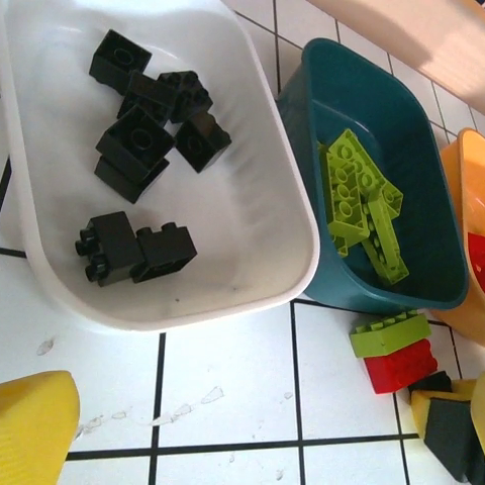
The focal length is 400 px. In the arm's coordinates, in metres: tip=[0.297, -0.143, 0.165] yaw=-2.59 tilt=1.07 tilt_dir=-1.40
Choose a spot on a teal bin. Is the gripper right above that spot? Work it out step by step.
Teal bin: pixel (337, 91)
Going straight down, the gripper lands at: (104, 426)
Gap right in the picture ≈ 0.160 m
Gap up in the picture ≈ 0.316 m
Picture right, in the arm's axes = (cos(yaw), sin(yaw)) = (cos(-2.59), sin(-2.59)) = (-0.852, -0.524)
Picture up, in the arm's axes = (-sin(yaw), cos(yaw)) = (0.524, -0.852)
Move = gap right × picture right + gap up × picture up = 0.160 × (-0.852, -0.524) + 0.316 × (0.524, -0.852) = (0.029, -0.353) m
Target = tip + move = (0.297, -0.143) + (0.029, -0.353) = (0.326, -0.496) m
Distance to move = √(0.029² + (-0.353)²) = 0.354 m
Lined up (within 0.02 m)? 0.354 ≥ 0.02, so no
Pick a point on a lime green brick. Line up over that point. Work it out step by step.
Lime green brick: pixel (392, 333)
Going straight down, the gripper lands at: (104, 426)
Gap right in the picture ≈ 0.194 m
Gap up in the picture ≈ 0.072 m
Picture right, in the arm's axes = (cos(yaw), sin(yaw)) = (cos(-2.59), sin(-2.59)) = (-0.852, -0.524)
Picture up, in the arm's axes = (-sin(yaw), cos(yaw)) = (0.524, -0.852)
Move = gap right × picture right + gap up × picture up = 0.194 × (-0.852, -0.524) + 0.072 × (0.524, -0.852) = (-0.128, -0.163) m
Target = tip + move = (0.297, -0.143) + (-0.128, -0.163) = (0.169, -0.306) m
Distance to move = √((-0.128)² + (-0.163)²) = 0.207 m
Lined up to begin with (within 0.02 m)? 0.207 ≥ 0.02, so no
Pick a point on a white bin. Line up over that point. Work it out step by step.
White bin: pixel (244, 209)
Going straight down, the gripper lands at: (104, 426)
Gap right in the picture ≈ 0.070 m
Gap up in the picture ≈ 0.152 m
Picture right, in the arm's axes = (cos(yaw), sin(yaw)) = (cos(-2.59), sin(-2.59)) = (-0.852, -0.524)
Picture up, in the arm's axes = (-sin(yaw), cos(yaw)) = (0.524, -0.852)
Move = gap right × picture right + gap up × picture up = 0.070 × (-0.852, -0.524) + 0.152 × (0.524, -0.852) = (0.020, -0.166) m
Target = tip + move = (0.297, -0.143) + (0.020, -0.166) = (0.317, -0.309) m
Distance to move = √(0.020² + (-0.166)²) = 0.167 m
Lined up to begin with (within 0.02 m)? 0.167 ≥ 0.02, so no
